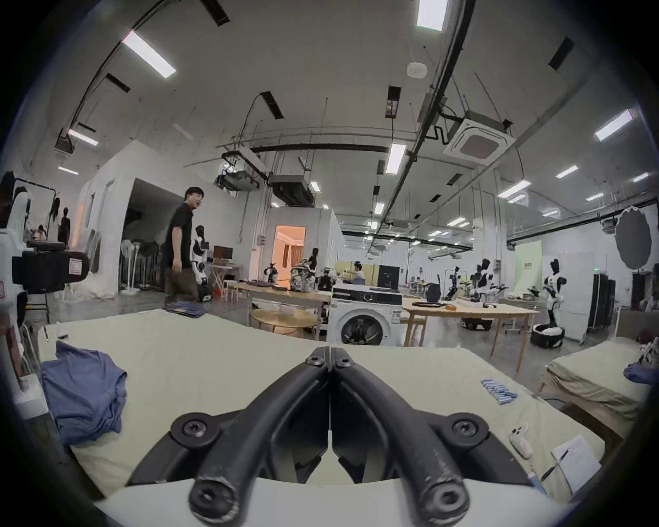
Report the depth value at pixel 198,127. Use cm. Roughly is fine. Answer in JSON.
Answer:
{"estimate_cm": 473}
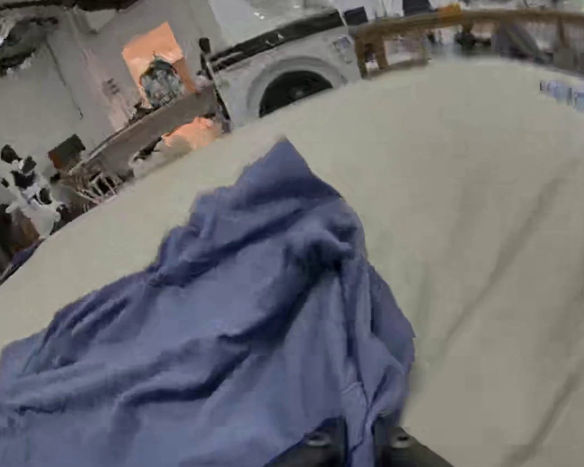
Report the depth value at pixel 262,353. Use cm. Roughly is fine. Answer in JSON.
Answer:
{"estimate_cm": 15}
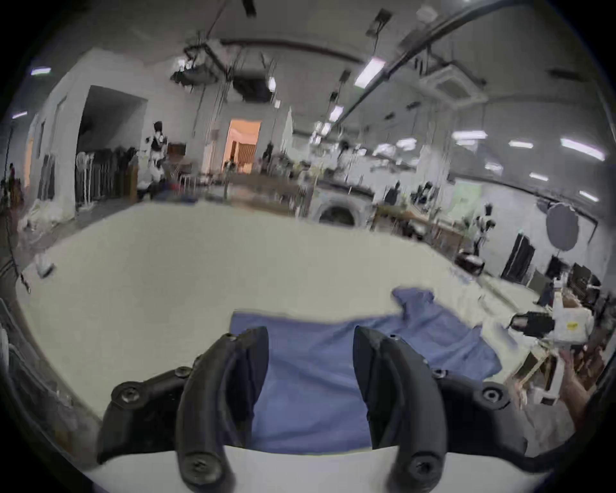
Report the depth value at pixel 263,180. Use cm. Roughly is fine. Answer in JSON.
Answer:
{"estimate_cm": 155}
